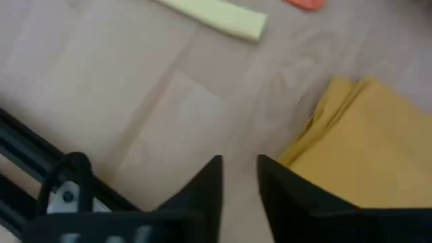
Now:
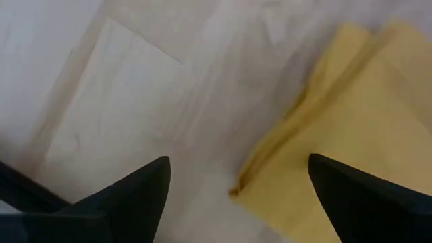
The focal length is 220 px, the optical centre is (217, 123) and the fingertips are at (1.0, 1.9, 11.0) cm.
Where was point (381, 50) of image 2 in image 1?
[361, 95]
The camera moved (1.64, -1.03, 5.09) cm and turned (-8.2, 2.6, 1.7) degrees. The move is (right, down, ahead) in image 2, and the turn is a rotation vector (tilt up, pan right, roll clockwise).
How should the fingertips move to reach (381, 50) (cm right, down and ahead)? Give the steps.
Same point in image 1: (361, 95)
Lens distortion: small
With the camera's turn undone = (361, 95) rotated by (8.2, -2.6, -1.7) degrees = (350, 59)
Shift in x = 350 - 381 = -31 px
Pixels from centre = 350 - 217 = 133 px
Depth = (focal length · move right - pixels from centre · move ahead) / shift = (220 · 1.64 - 133 · 5.09) / (-31) = (360.8 - 676.97) / (-31) = -316.17 / (-31) = 10.2 cm
Right of the camera ≈ 7.7 cm
Down from the camera ≈ -3.5 cm
Offset = (right, down, depth) - fingertips = (7.7, -3.5, 10.2) - (1.0, 1.9, 11.0) = (6.7, -5.4, -0.8) cm
If I closed now, would that point be between the fingertips? no
